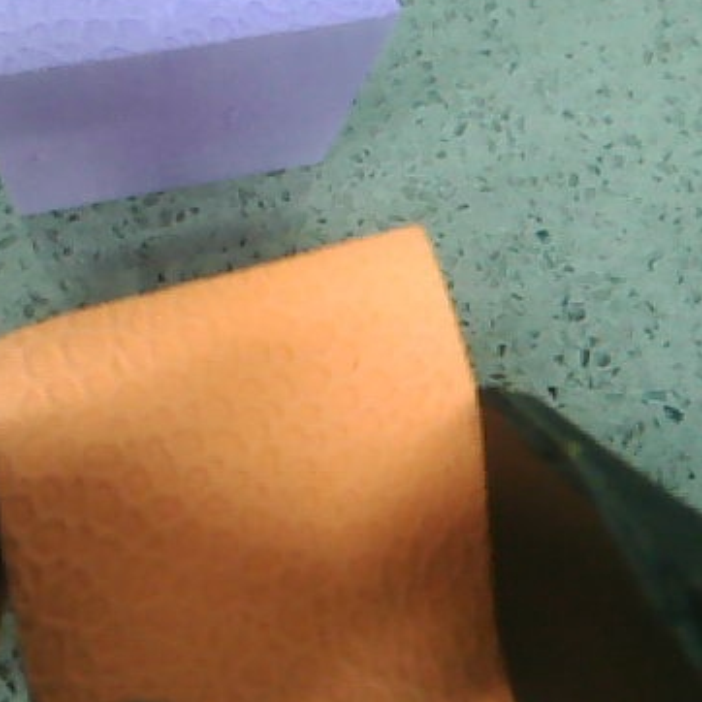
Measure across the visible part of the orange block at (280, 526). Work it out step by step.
Actual span ~ 5.4 cm
Opposite edges: (13, 589), (483, 479)
Apparent span = sqrt((483 - 13)**2 + (589 - 479)**2) = 483 px
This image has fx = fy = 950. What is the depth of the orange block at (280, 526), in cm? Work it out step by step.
Depth = focal length * actual span / apparent span = 950 * 5.4 / 483 = 10.6 cm
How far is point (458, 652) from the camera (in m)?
0.108
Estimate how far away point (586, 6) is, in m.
0.204
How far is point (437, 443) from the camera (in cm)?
11.0
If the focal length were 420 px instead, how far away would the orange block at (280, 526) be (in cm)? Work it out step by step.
Depth = focal length * actual span / apparent span = 420 * 5.4 / 483 = 4.7 cm
